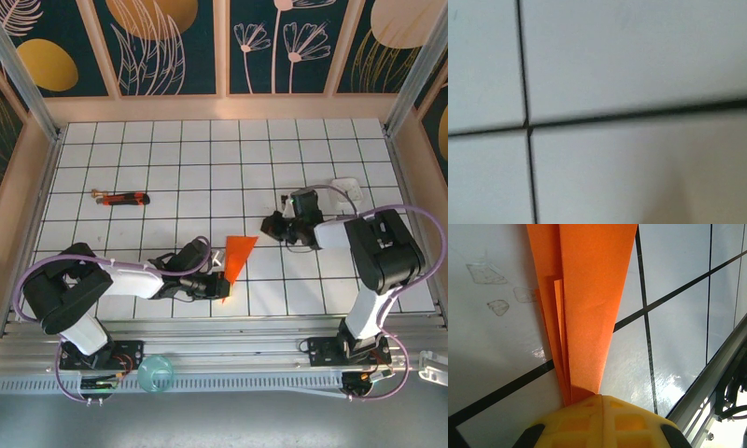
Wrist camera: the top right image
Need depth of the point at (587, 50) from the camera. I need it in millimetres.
I'd estimate 106 millimetres.
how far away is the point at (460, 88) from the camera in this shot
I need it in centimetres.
About 17 centimetres.
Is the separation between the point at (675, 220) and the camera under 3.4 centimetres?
No
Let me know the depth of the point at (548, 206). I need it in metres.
I'd say 0.12 metres.
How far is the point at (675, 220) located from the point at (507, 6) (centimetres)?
10 centimetres
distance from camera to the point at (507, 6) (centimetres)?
About 14 centimetres.
